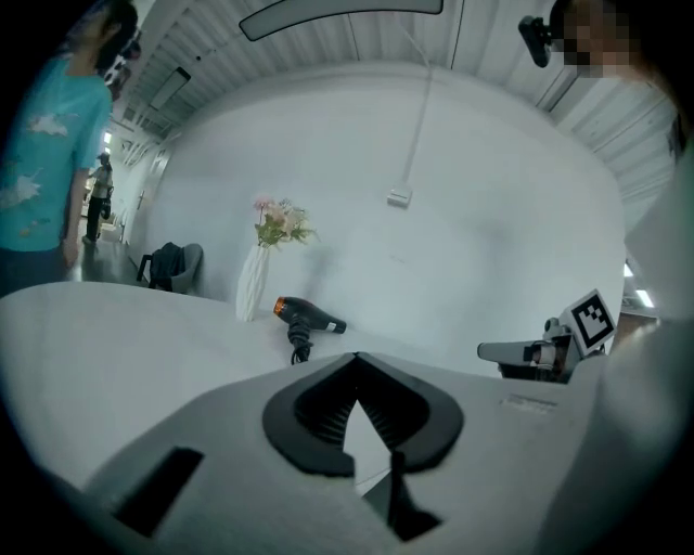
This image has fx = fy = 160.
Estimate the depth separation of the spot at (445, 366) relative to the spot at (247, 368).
33.8 cm
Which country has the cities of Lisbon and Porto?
Portugal
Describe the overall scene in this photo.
A wide, round-edged view looks past dark gripper jaws across a white table against a plain white wall, with a few objects standing or lying on it. People are visible toward the left and at the upper right. A chair with dark fabric on it is in the background on the left.
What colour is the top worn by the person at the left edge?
Turquoise blue
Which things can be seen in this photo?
A hair dryer, a vase of flowers, a white table, a chair, some people, a gripper, and a device with a black-and-white square marker are in view.
